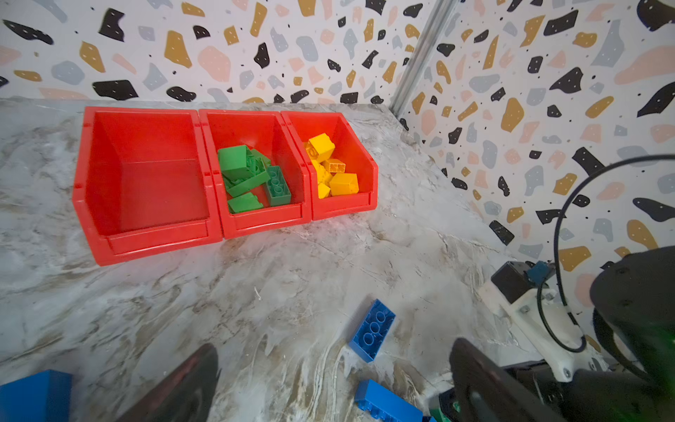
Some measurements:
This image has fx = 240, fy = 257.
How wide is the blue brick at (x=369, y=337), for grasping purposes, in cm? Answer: Approximately 3.2cm
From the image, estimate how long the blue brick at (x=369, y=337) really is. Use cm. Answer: Approximately 6.7cm
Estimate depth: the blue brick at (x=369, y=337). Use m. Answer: Approximately 0.289m
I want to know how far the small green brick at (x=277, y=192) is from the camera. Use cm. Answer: Approximately 36.3cm
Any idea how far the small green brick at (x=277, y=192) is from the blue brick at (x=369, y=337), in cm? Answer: Approximately 23.0cm
